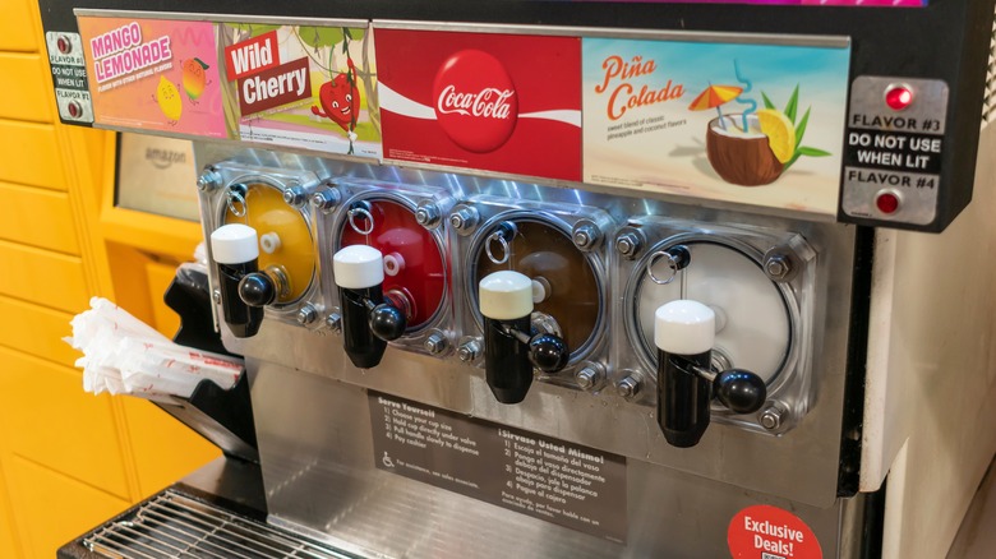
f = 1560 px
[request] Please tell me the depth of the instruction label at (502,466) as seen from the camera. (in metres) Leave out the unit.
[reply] 1.03
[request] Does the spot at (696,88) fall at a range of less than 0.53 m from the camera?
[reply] No.
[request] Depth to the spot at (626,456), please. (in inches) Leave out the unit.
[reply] 38
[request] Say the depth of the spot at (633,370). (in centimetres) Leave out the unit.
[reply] 91
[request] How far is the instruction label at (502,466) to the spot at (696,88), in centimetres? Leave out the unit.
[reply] 33
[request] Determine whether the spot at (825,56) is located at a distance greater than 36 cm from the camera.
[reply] Yes.
